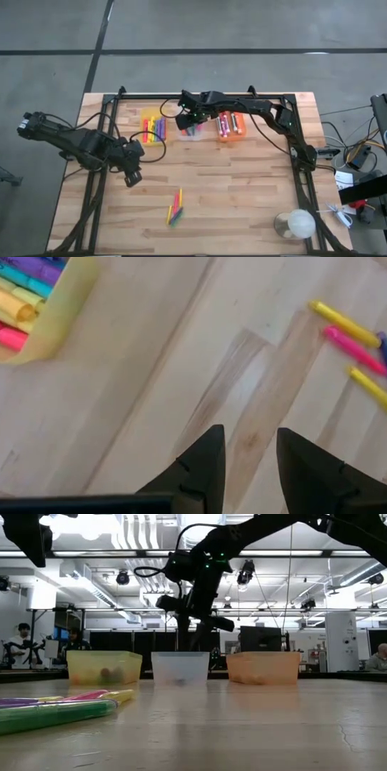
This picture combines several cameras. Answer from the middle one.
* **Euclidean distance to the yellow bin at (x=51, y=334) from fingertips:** 213 mm.
